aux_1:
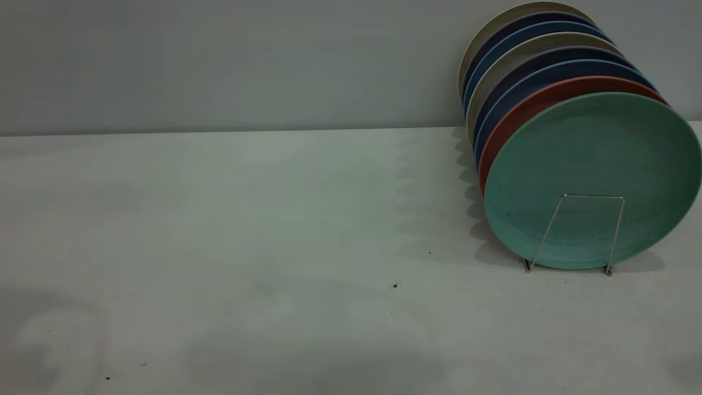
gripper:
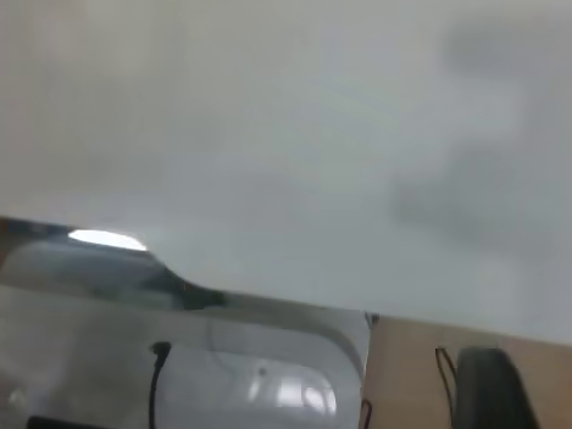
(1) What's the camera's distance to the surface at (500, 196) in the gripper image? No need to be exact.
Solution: 40 cm
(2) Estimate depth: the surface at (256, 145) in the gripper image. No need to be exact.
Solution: 41 cm
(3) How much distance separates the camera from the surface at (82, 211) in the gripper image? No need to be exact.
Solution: 44 cm
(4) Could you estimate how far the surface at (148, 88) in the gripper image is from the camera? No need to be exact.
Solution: 42 cm
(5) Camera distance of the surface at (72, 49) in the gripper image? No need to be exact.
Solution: 42 cm
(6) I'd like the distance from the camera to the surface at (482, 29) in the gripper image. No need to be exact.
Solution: 38 cm
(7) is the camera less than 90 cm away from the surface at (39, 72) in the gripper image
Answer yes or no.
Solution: yes
